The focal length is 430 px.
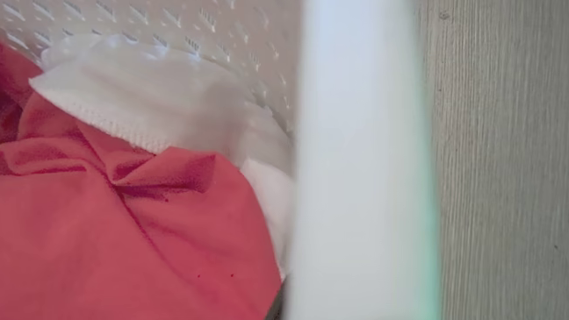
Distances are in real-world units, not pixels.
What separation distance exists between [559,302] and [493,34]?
0.585ft

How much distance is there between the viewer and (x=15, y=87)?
0.191 meters

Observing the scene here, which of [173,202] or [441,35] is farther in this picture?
[441,35]

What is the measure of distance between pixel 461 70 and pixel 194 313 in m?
0.234

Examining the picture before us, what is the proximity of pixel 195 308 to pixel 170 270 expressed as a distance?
1.5cm

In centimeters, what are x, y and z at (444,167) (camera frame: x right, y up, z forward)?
(10.5, -0.4, 27.7)

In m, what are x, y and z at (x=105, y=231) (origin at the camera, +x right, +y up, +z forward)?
(-0.059, -0.024, 0.149)

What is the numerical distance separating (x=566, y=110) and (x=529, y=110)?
23 millimetres

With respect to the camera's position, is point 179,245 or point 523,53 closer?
point 179,245

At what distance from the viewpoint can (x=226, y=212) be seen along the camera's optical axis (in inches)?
5.87

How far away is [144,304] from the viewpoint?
139 mm

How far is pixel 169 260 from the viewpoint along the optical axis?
0.483ft

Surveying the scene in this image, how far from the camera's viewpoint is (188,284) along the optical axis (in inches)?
5.54

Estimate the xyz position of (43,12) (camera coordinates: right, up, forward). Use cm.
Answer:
(-8.7, 5.3, 17.2)

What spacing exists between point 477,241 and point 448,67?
0.382 feet

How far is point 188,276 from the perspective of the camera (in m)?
0.144

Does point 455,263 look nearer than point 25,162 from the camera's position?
No

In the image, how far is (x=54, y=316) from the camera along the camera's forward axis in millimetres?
143

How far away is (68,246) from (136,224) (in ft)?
0.073

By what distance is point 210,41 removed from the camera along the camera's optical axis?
16.2 centimetres

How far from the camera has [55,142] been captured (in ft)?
0.569
